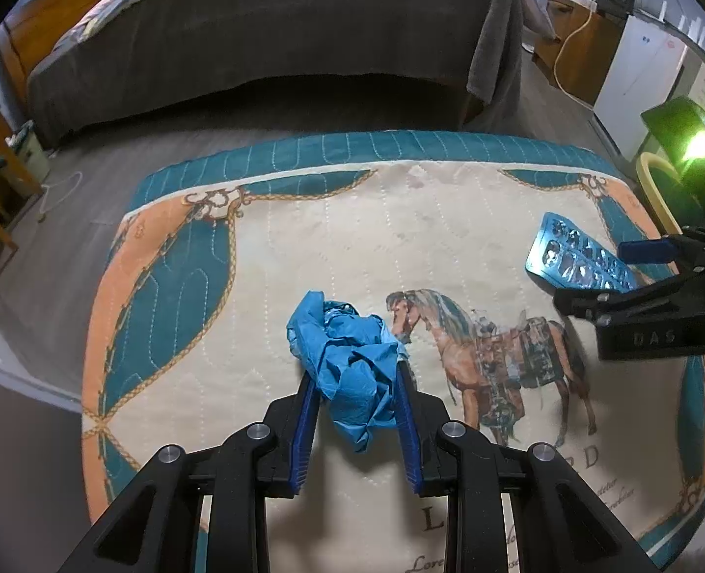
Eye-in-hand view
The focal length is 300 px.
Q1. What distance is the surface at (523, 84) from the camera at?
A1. 89.1 cm

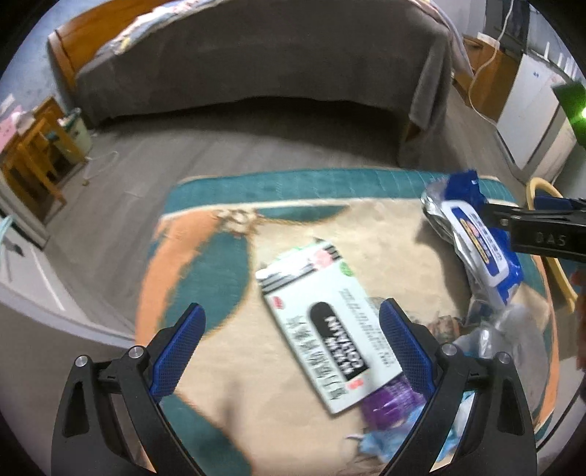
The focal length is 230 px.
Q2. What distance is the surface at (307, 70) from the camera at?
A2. 48.0 cm

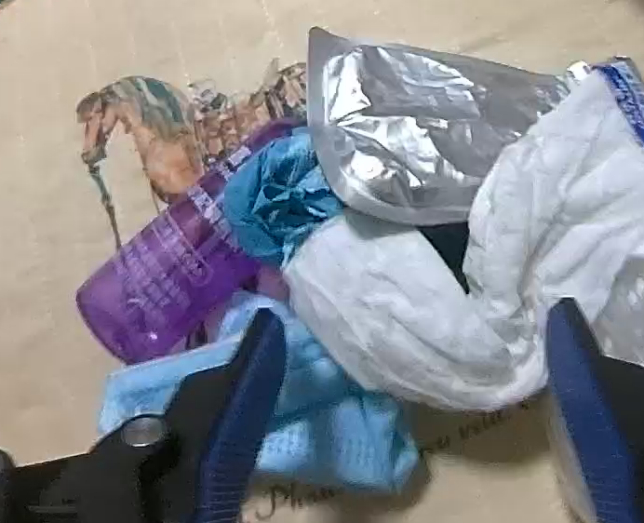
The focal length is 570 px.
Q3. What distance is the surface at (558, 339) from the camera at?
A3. 10.4 cm

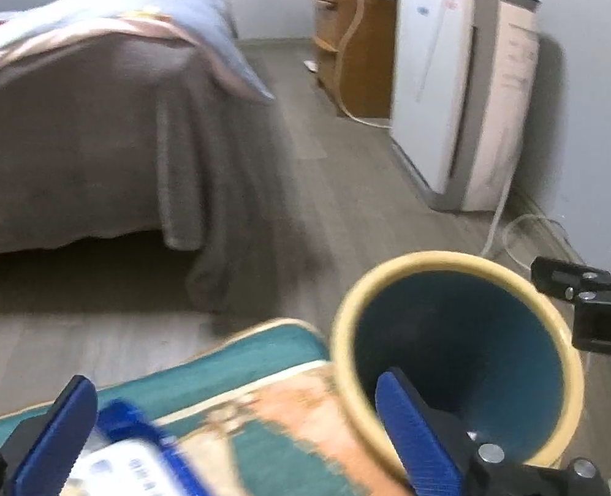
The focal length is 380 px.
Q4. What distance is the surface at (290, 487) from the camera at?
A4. 23.8 cm

